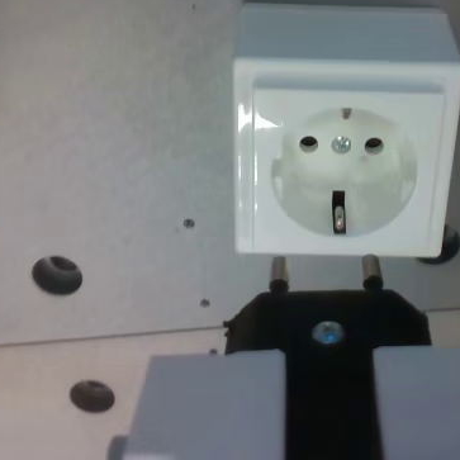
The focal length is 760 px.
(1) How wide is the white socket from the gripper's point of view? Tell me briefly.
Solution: 58mm or so.
